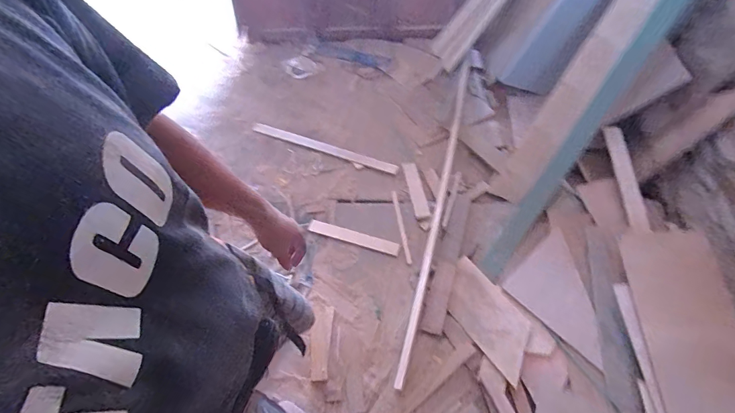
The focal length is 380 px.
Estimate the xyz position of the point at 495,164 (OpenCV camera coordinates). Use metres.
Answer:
(0.562, -0.183, 1.654)

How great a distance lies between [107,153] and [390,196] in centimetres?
138.5

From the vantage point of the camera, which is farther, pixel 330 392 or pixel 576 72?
pixel 576 72

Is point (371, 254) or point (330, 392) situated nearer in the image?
point (330, 392)

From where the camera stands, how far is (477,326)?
130.7cm

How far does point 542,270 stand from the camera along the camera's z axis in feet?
4.455

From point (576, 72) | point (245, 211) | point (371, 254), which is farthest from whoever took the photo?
point (576, 72)

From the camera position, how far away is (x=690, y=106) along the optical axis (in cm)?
131.2

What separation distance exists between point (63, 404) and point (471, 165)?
162.4 centimetres

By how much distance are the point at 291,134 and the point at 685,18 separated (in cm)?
155.1

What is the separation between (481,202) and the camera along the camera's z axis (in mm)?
1563

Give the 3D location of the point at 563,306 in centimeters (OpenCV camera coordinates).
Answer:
(66.8, 33.9, 128.8)

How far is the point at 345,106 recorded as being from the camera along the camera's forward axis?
6.222 ft

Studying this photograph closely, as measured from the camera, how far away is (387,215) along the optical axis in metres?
1.549

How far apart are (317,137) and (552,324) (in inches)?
49.34

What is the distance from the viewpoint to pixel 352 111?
73.79 inches

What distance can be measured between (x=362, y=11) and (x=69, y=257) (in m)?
2.109

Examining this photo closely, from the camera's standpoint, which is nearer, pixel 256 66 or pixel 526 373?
pixel 526 373

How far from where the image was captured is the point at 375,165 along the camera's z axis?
5.516 ft

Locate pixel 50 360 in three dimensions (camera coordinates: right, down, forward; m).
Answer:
(-0.154, 0.075, 0.184)

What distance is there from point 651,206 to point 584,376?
29.07 inches

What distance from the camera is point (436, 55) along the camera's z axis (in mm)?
2089

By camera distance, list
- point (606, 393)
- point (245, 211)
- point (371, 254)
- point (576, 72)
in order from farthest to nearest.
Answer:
point (576, 72), point (371, 254), point (606, 393), point (245, 211)
